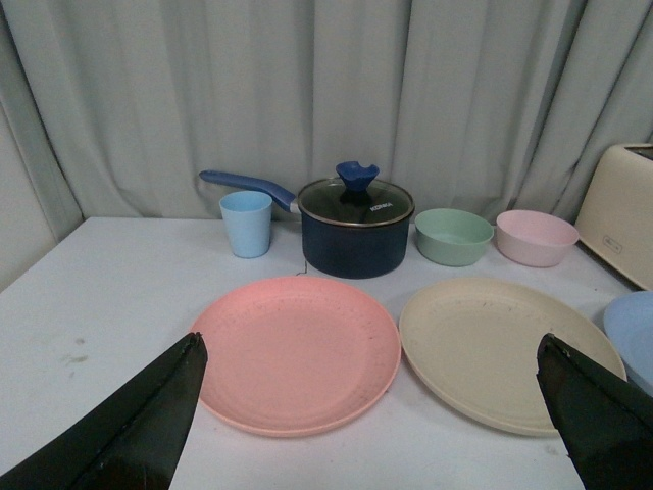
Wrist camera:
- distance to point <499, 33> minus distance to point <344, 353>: 9.7 cm.
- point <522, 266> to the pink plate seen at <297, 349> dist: 37.8 cm.
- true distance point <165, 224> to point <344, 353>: 43.3 cm.
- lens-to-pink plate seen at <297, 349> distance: 45.2 cm.
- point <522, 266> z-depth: 61.6 cm.
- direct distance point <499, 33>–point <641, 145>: 28.7 cm.
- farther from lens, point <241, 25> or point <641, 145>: Point <641, 145>.
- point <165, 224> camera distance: 71.2 cm.
